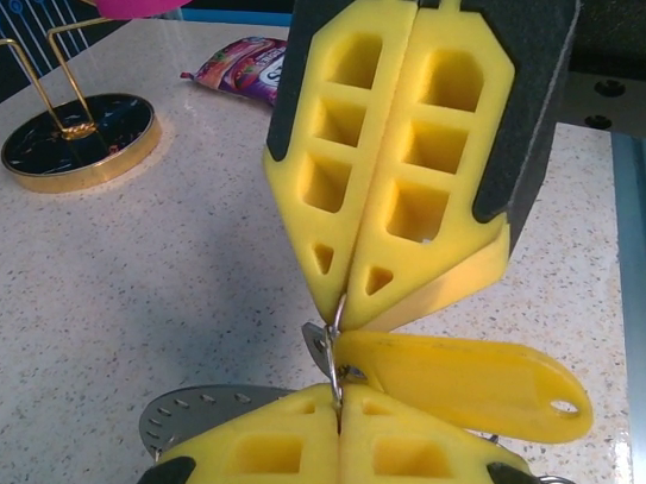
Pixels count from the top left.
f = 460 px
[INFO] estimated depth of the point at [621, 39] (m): 0.098
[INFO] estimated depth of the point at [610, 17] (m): 0.094
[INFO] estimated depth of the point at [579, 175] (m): 0.389
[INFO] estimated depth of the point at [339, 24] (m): 0.088
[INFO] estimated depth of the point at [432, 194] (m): 0.082
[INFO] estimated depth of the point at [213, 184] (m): 0.432
